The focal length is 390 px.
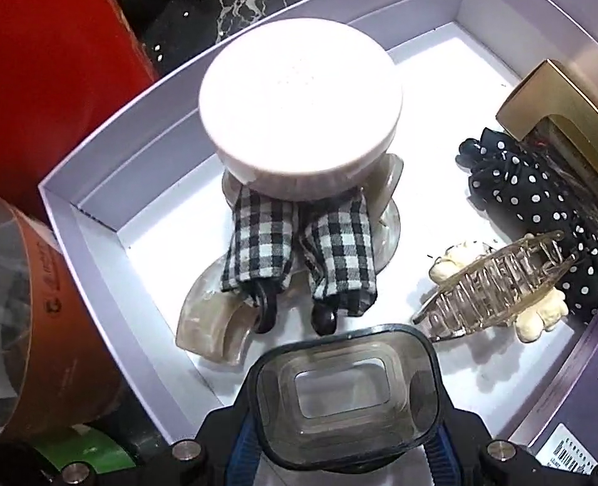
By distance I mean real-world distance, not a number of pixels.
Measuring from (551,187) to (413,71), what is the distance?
0.09 meters

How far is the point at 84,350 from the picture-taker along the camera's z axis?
0.11m

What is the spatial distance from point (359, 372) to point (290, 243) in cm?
5.1

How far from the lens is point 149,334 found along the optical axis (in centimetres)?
12.9

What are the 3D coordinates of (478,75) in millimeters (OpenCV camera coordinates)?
(92, -91, 173)

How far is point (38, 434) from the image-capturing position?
9.6 centimetres

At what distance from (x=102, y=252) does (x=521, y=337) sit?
0.15 m

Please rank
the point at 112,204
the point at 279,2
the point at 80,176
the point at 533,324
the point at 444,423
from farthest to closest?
the point at 279,2, the point at 112,204, the point at 80,176, the point at 533,324, the point at 444,423

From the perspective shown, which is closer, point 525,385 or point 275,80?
point 275,80

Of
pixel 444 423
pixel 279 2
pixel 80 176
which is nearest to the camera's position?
pixel 444 423

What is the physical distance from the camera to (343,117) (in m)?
0.08

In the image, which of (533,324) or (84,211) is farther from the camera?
(84,211)

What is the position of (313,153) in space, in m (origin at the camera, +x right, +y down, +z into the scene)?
(0.003, -0.020, 0.083)

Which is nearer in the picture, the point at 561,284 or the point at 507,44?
the point at 561,284

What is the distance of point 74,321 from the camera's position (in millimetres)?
104

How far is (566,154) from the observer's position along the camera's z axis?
0.405 ft

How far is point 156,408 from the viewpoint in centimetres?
9.5

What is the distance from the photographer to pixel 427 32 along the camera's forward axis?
0.18 metres

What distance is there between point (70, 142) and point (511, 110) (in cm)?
16.9

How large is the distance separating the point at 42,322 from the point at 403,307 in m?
0.13

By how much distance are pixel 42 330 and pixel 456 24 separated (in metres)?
0.24

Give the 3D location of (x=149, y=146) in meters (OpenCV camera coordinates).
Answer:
(-0.059, -0.038, 0.140)

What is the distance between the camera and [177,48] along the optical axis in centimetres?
20.1
